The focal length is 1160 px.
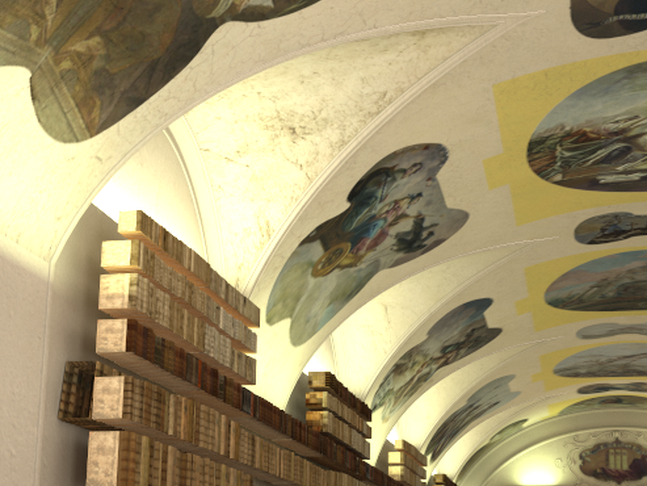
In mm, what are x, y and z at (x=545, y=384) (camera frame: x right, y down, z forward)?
(6139, 3902, 31900)

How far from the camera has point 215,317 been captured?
12158 mm

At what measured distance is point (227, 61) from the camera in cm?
1036

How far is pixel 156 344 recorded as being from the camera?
34.2 ft

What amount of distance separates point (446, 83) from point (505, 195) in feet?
14.0

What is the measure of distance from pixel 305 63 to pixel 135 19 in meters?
3.31

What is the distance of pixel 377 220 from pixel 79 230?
5.86 meters

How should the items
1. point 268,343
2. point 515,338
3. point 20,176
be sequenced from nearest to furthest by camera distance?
point 20,176 < point 268,343 < point 515,338

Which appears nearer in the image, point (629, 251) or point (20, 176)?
point (20, 176)

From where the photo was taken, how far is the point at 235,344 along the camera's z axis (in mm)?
13139

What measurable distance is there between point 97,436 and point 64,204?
6.35ft

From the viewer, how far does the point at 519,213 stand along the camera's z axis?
58.3 feet

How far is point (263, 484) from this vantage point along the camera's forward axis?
15.7 meters

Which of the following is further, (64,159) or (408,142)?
(408,142)

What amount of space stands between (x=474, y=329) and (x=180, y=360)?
43.0 ft

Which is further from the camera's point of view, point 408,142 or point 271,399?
point 271,399

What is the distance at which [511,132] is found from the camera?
14.7 m

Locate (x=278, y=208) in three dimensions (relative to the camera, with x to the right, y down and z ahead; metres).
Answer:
(-0.52, -0.40, 13.74)

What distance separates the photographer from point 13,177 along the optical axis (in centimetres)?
880

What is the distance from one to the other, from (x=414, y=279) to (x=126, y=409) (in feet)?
35.8

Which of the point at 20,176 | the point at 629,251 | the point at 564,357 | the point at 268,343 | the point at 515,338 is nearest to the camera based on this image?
the point at 20,176

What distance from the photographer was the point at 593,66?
1337 centimetres

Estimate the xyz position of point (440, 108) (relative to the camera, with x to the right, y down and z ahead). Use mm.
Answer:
(1344, -1540, 13448)
